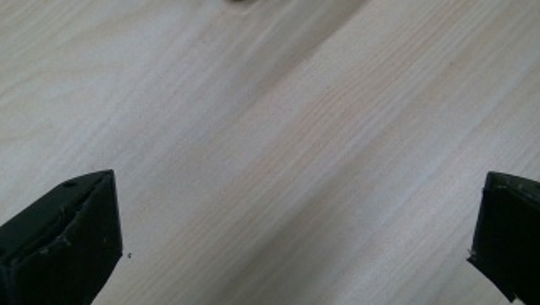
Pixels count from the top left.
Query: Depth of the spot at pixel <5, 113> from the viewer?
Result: About 15.1 cm from the camera.
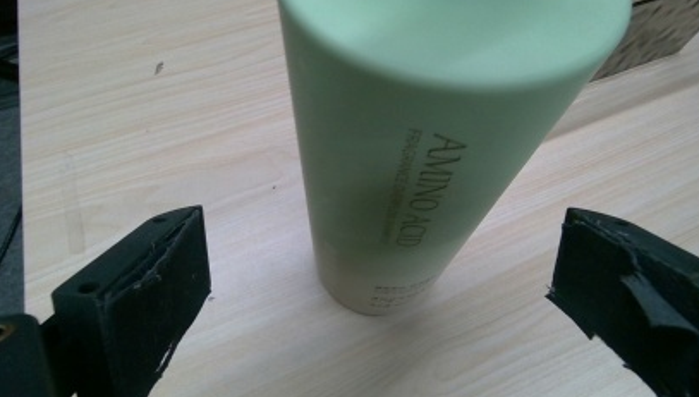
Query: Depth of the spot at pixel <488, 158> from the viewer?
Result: About 9.1 cm from the camera.
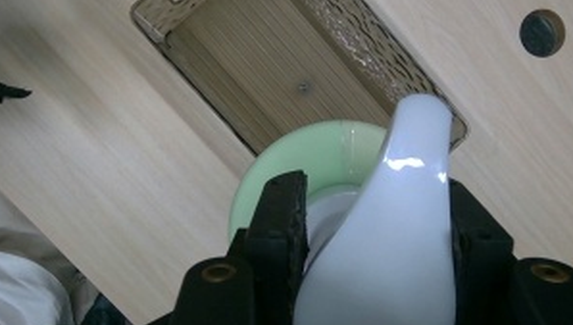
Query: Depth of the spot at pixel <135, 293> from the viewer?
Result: About 43.2 cm from the camera.
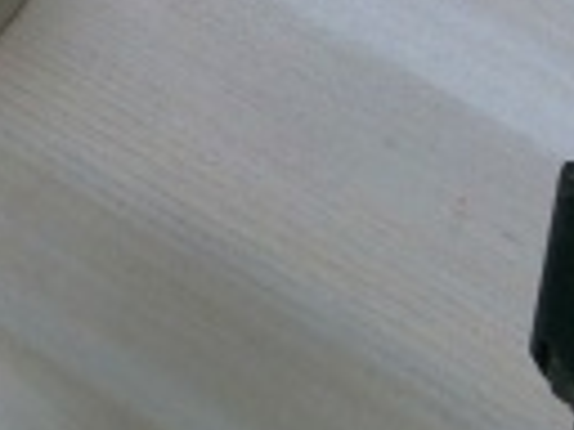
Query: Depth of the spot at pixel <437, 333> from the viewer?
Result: About 18.6 cm from the camera.
